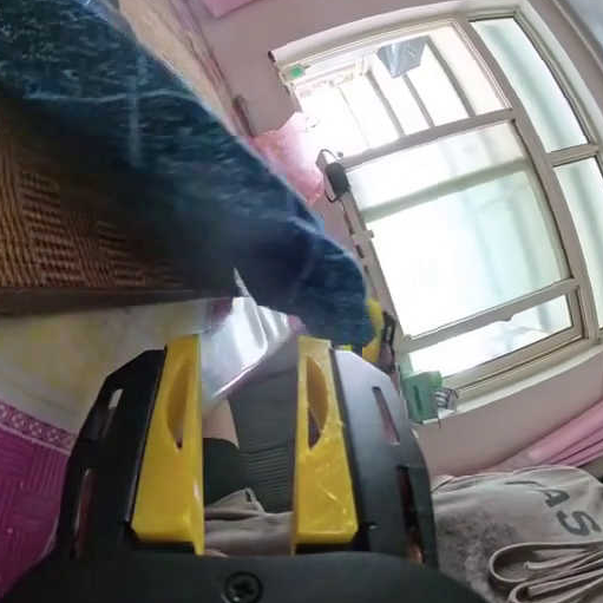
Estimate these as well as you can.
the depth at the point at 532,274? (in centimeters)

170.1

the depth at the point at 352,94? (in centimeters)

175.3

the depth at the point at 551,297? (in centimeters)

164.3

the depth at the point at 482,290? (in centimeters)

173.8

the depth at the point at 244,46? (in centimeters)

158.3

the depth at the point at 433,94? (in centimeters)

172.7

